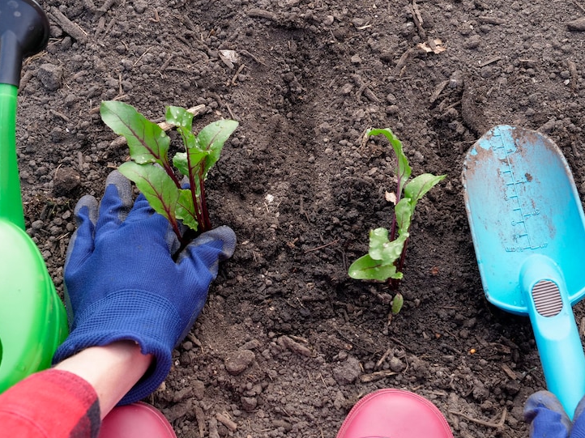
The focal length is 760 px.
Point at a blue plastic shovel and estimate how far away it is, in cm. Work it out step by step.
Location: (533, 244)
Edges: (501, 125), (572, 414)
Apparent size = √((572 - 501)² + (414 - 125)²) = 298 px
Actual size ≈ 25.9 cm
Distance from the camera = focal length × actual size / apparent size = 760 × 25.9 / 298 = 66.1 cm
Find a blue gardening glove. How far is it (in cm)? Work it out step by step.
Location: (134, 279)
Edges: (121, 174), (139, 399)
Apparent size = √((139 - 121)² + (399 - 174)²) = 226 px
Actual size ≈ 18.8 cm
Distance from the camera = focal length × actual size / apparent size = 760 × 18.8 / 226 = 63.2 cm
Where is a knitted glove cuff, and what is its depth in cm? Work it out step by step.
Location: (129, 326)
Edges: (74, 323), (177, 342)
Apparent size = √((177 - 74)² + (342 - 323)²) = 105 px
Actual size ≈ 8.2 cm
Distance from the camera = focal length × actual size / apparent size = 760 × 8.2 / 105 = 59.4 cm
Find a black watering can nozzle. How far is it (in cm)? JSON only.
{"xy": [13, 31], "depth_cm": 61.1}
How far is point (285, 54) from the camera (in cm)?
72.3
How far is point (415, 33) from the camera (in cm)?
72.9
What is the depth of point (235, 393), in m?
0.644
